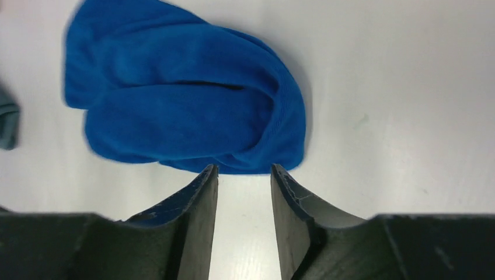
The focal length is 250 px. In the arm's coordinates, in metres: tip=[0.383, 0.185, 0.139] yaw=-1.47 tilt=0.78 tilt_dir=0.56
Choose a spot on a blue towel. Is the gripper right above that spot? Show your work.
Blue towel: at (184, 88)
Spot straight below the gripper: (286, 139)
Offset right in the picture: about -0.103 m
Offset up in the picture: about 0.047 m
Picture right, in the arm's axes = (cos(yaw), sin(yaw)) = (cos(-1.47), sin(-1.47)) = (0.101, -0.995)
Picture up, in the arm's axes = (-sin(yaw), cos(yaw)) = (0.995, 0.101)
Move = offset right * picture right + offset up * picture up = -0.103 * (0.101, -0.995) + 0.047 * (0.995, 0.101) = (0.036, 0.107) m
Target = tip + move = (0.383, 0.185) + (0.036, 0.107) = (0.419, 0.292) m
Length of the move = sqrt(0.036^2 + 0.107^2) = 0.113 m
Lined up (within 0.02 m)? 0.113 >= 0.02, so no
